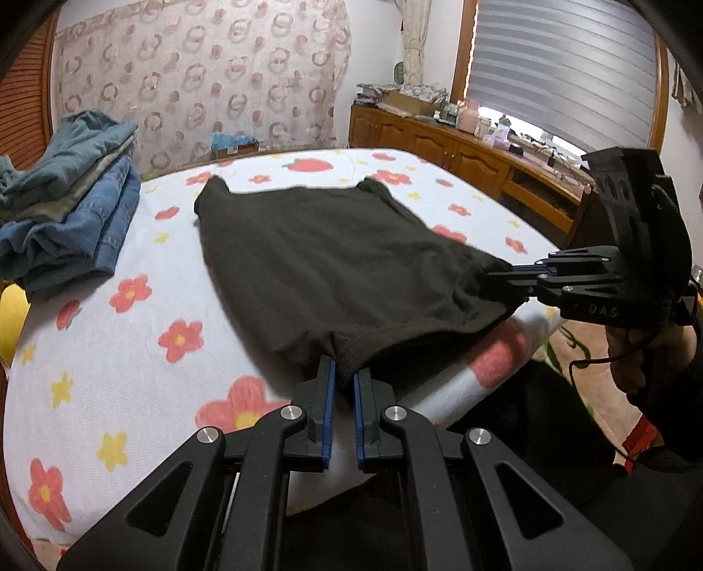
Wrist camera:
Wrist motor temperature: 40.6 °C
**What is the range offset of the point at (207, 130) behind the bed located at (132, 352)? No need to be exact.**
129 centimetres.

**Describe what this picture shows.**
Two grippers hold a dark garment over a bed with a flower-patterned sheet, with a pile of clothes to the left and a cluttered wooden cabinet by a window in the background.

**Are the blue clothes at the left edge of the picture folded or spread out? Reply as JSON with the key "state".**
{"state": "folded"}

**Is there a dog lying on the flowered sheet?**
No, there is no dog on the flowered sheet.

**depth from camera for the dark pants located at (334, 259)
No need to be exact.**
Around 20 centimetres.

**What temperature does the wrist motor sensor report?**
The wrist motor sensor reports 40.6 °C.

